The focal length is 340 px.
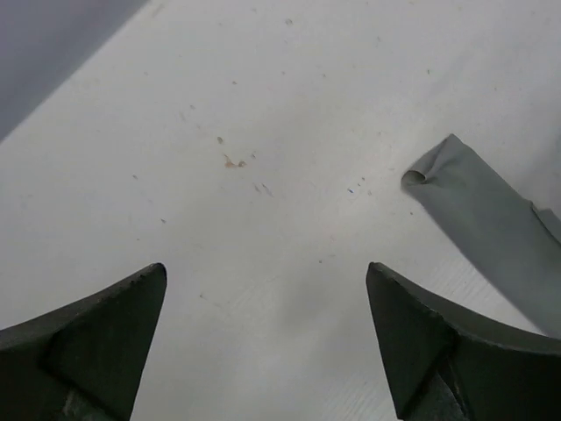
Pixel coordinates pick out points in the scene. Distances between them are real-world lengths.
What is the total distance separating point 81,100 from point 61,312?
40.2 cm

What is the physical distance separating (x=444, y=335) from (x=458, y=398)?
13 mm

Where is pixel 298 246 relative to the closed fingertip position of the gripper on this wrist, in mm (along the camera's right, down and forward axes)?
(20, 8, 194)

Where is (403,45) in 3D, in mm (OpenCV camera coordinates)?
(131, -187, 378)

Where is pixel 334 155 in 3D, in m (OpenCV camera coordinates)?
(0.050, -0.060, 0.359)

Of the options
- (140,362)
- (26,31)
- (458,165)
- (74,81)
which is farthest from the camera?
(74,81)

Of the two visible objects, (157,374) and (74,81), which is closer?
(157,374)

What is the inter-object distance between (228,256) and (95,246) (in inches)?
5.84

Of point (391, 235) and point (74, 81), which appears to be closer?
point (391, 235)

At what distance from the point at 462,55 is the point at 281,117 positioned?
0.21 m

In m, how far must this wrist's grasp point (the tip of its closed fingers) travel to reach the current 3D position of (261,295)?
0.20

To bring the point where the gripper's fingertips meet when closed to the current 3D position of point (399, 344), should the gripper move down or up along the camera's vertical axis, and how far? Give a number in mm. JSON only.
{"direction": "down", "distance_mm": 18}

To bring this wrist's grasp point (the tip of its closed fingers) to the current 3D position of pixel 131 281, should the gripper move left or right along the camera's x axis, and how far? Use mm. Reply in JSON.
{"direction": "left", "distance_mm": 45}

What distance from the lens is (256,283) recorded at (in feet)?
1.11

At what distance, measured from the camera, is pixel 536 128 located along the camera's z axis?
0.34 meters

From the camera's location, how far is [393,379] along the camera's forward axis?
116mm

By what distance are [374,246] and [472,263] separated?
0.303 feet

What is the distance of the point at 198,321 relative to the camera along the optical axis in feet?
1.11

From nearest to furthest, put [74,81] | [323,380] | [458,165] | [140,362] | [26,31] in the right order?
1. [140,362]
2. [323,380]
3. [458,165]
4. [26,31]
5. [74,81]

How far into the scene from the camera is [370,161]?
353mm

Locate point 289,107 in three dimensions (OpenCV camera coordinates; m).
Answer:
(0.004, -0.117, 0.376)

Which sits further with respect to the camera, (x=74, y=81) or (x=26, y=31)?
(x=74, y=81)

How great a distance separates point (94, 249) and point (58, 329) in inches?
12.81

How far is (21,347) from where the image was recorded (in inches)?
2.57

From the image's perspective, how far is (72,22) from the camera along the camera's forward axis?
40.1cm

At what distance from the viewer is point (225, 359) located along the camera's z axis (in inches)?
12.90

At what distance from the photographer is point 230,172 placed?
36.7 cm
